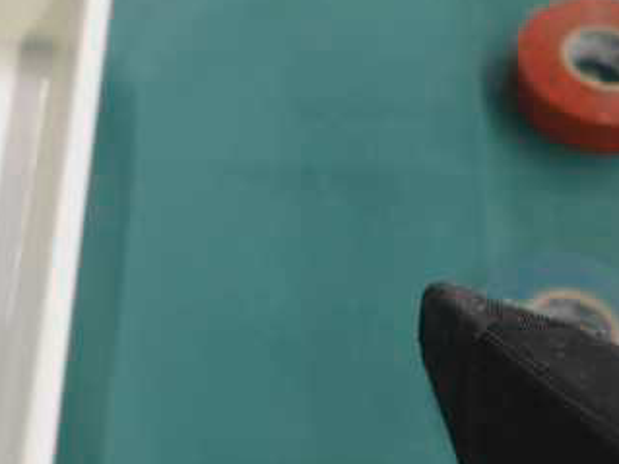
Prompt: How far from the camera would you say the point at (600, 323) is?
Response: about 45.8 cm

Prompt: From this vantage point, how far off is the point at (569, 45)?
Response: about 53.5 cm

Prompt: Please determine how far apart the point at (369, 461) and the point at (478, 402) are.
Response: about 29.4 cm

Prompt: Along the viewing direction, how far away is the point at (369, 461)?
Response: about 43.3 cm

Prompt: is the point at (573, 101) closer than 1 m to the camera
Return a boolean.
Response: true

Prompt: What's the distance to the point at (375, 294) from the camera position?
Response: about 47.4 cm

